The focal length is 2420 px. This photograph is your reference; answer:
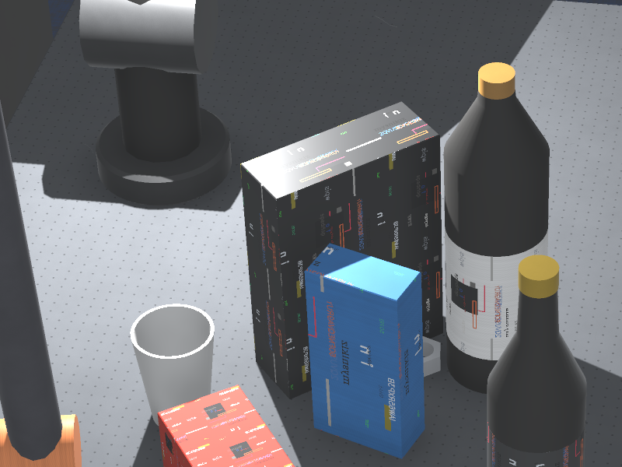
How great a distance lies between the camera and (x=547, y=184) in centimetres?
201.4

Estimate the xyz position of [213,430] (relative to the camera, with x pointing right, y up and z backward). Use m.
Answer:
(-0.081, -0.163, -2.002)

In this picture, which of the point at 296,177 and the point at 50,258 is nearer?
the point at 296,177

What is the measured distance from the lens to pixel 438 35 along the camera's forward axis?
2567 mm

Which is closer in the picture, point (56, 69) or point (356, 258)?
point (356, 258)

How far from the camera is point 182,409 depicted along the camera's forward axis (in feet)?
6.643

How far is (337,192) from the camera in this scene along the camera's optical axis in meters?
2.021

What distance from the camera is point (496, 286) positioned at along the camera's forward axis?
204.3 centimetres

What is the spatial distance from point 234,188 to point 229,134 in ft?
0.301

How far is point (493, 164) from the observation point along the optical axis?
1972mm

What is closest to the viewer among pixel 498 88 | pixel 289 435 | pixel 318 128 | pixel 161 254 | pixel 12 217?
pixel 12 217

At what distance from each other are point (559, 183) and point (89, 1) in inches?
19.24

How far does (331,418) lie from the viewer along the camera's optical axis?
81.71 inches

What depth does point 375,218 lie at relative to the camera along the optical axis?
206.1 cm

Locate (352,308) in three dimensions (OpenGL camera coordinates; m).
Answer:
(0.034, -0.062, -1.983)

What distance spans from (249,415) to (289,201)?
0.597 ft

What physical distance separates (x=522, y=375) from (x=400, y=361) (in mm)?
197
